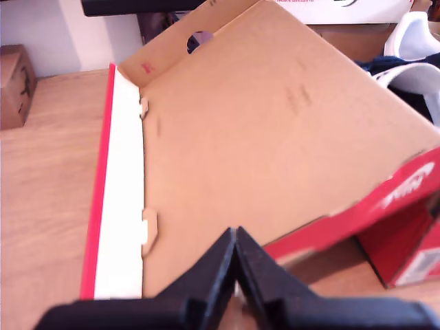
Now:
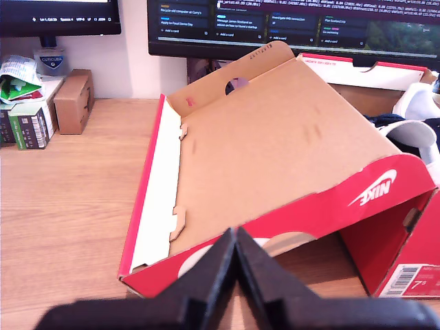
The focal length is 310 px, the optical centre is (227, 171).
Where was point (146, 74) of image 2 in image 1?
[91, 40]
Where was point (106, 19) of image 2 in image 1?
out of view
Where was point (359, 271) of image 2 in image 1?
[370, 257]
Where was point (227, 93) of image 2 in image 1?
[190, 52]
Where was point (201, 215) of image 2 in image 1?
[175, 218]
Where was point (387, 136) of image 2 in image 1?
[386, 85]
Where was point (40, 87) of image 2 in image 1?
out of view
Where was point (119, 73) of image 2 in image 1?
[59, 43]
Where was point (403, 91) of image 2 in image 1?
[394, 24]
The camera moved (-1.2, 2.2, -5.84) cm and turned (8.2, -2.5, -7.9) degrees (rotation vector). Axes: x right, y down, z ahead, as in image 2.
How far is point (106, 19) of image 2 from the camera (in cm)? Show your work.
Match in image 1: out of view, so can't triangulate
Depth ≈ 47.2 cm
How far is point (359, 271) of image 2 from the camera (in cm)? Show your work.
Match in image 1: (370, 257)
Lens distortion: small
Corrected for the turn = (370, 257) rotated by (-8.2, 2.5, 7.9) degrees = (378, 331)
Parallax in y = 331 − 271 = 60 px
Pixels from centre = 331 − 171 = 160 px
Depth = (focal length × move down − pixels from centre × move ahead) / parallax = (310 × 2.2 − 160 × (-5.84)) / 60 = (682 − (-934.4)) / 60 = 1616.4 / 60 = 26.9 cm
